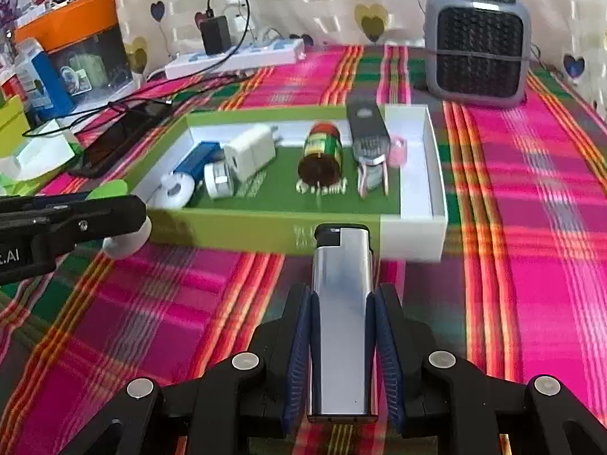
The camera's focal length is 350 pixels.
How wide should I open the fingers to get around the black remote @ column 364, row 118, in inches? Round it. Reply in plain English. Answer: The physical width of the black remote @ column 364, row 118 comes out to 1 in.
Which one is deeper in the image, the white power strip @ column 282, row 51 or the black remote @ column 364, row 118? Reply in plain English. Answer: As for the black remote @ column 364, row 118 and the white power strip @ column 282, row 51, the farther away is the white power strip.
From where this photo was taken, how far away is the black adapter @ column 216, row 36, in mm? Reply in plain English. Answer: The distance from the camera to the black adapter @ column 216, row 36 is 528 mm.
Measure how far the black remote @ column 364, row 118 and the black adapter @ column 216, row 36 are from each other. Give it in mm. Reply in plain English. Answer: The black adapter @ column 216, row 36 lies at a distance from the black remote @ column 364, row 118 of about 416 mm.
